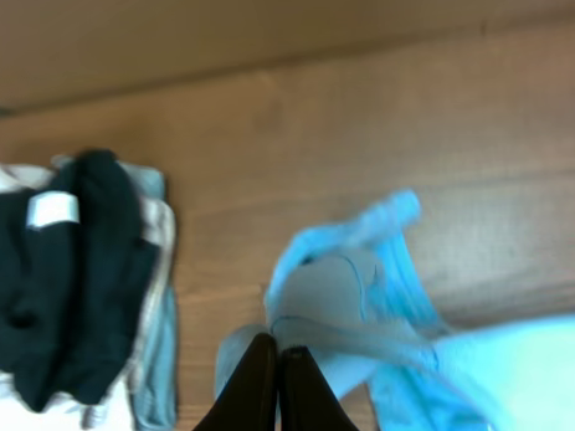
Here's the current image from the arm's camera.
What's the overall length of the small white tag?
4.1 cm

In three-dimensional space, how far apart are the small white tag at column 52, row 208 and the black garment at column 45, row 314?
9.3 cm

